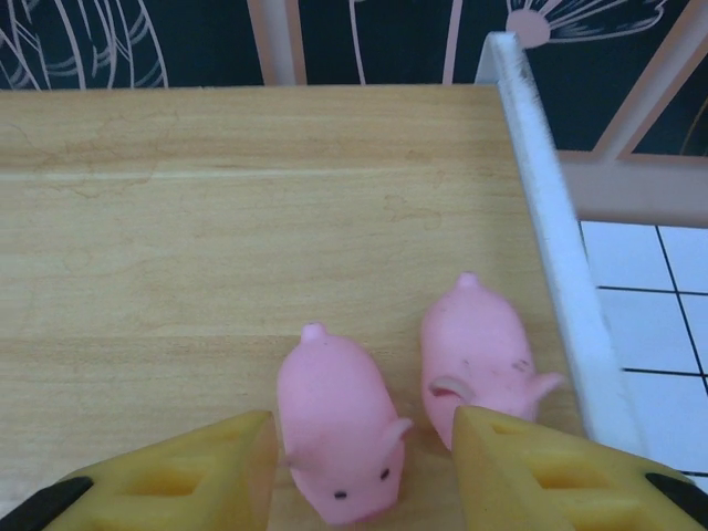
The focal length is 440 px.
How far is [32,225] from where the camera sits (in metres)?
0.165

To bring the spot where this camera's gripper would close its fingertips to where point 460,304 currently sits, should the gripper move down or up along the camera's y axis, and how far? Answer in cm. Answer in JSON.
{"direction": "up", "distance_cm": 2.5}

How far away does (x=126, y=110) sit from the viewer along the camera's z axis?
0.643 ft

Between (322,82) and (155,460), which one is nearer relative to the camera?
(155,460)

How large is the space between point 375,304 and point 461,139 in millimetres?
86

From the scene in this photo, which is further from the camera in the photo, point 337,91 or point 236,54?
point 236,54

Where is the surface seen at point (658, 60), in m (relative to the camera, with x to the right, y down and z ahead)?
(0.269, -0.185, 0.382)

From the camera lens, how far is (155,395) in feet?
0.440

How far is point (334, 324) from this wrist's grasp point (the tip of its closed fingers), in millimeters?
55

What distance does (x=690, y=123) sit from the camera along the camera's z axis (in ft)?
1.430

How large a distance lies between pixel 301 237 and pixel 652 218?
0.577 m

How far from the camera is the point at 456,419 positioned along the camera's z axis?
8.9 cm

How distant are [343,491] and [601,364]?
0.241 ft

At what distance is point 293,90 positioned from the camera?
20.1cm

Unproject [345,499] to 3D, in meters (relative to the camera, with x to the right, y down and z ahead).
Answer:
(-0.002, 0.053, 0.101)

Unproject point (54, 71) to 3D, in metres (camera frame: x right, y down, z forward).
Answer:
(-0.300, -0.199, 0.434)

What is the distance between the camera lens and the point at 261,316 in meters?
0.147

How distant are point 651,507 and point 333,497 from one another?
66 mm

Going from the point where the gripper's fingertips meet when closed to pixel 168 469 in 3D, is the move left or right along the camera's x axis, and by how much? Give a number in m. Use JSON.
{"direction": "left", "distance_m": 0.032}

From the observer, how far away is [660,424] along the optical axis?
447 mm

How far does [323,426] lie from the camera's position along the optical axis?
102mm

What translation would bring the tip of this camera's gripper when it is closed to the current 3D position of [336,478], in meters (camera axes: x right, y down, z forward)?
(-0.006, 0.013, 0.006)

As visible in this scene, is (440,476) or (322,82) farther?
(322,82)

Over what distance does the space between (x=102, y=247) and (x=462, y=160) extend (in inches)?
5.67

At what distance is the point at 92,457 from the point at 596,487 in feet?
0.427

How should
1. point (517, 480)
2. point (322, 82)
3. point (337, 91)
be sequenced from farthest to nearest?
point (322, 82) → point (337, 91) → point (517, 480)

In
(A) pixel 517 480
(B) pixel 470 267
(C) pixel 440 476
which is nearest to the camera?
(A) pixel 517 480
